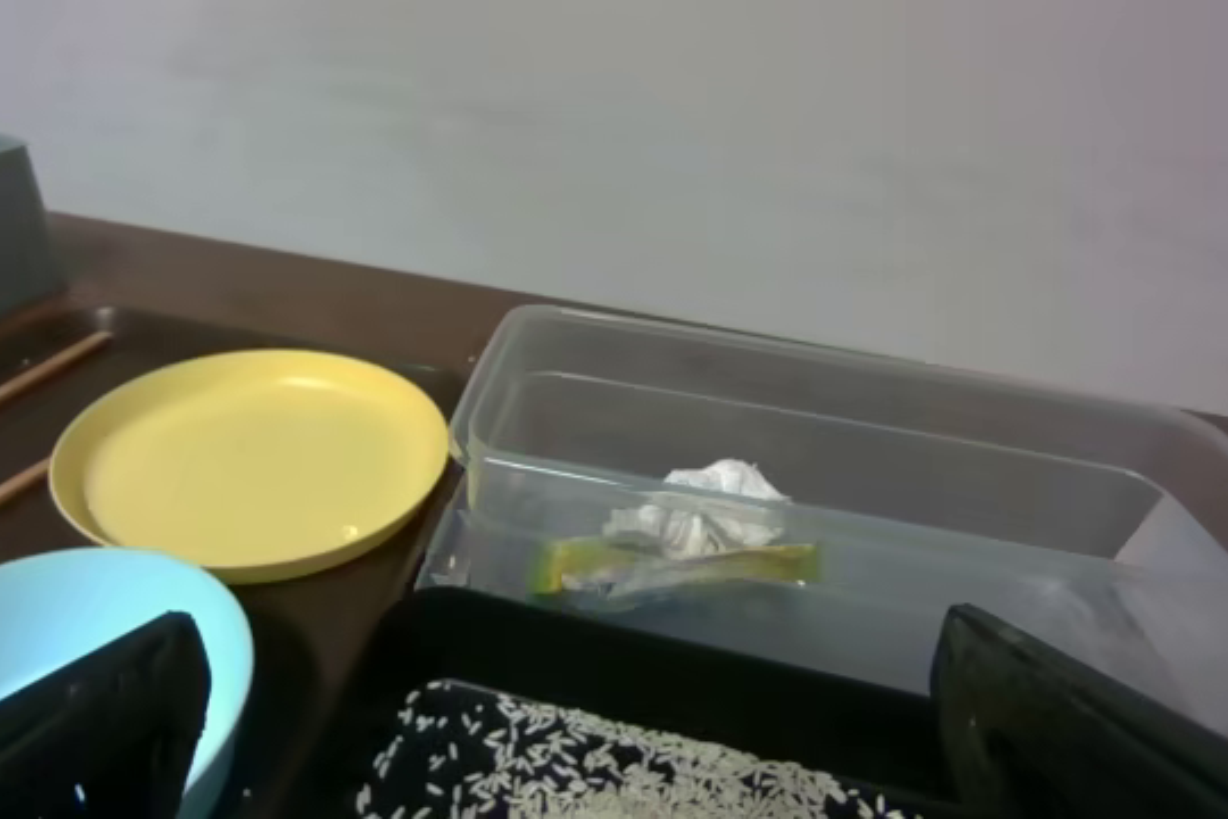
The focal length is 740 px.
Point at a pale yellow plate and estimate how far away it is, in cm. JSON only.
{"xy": [251, 462], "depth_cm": 37.8}
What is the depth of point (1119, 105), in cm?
48.5
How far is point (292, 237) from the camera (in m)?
0.634
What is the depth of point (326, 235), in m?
0.629
